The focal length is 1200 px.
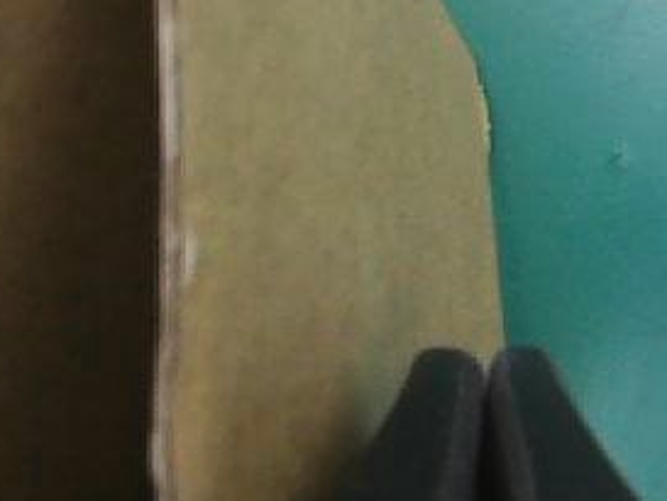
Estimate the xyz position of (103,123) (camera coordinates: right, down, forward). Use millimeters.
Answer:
(-22, -13, 121)

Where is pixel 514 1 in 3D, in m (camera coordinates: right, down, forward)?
(0.039, -0.054, 0.258)

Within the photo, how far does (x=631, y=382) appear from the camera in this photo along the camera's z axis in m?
0.258

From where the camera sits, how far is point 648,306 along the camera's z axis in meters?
0.256

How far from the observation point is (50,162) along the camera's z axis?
116 millimetres

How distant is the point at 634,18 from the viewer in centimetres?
25.1

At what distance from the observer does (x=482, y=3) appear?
26.0 centimetres

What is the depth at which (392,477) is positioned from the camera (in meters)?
0.094

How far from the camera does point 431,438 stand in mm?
99

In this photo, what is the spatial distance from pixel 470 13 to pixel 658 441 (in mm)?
101

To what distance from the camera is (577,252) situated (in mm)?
259

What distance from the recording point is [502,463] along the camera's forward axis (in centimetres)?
9.8

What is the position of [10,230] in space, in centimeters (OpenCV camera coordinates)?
(-2.9, -0.2, 11.5)
